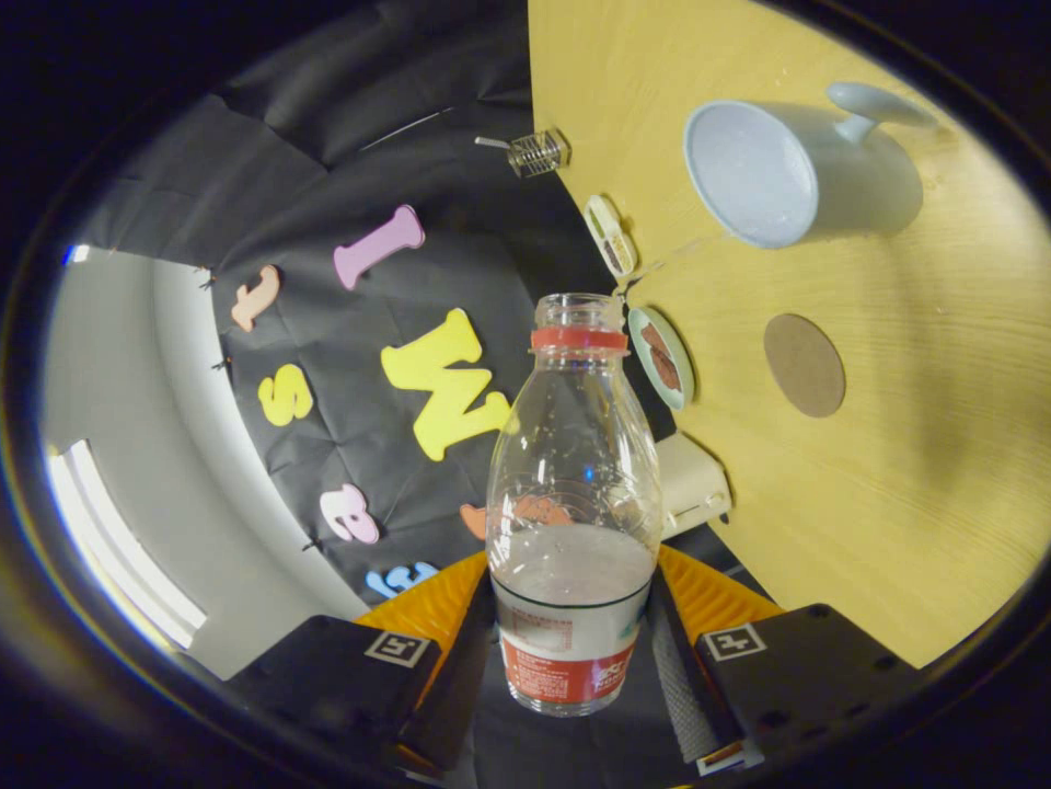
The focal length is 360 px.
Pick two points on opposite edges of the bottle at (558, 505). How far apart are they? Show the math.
Real size: about 5.3 cm
Edges: (487, 505), (661, 505)
Size in the image = 661 - 487 = 174 px
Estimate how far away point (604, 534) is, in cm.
9.6
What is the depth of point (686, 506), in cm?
54.2
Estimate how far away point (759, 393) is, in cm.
36.1
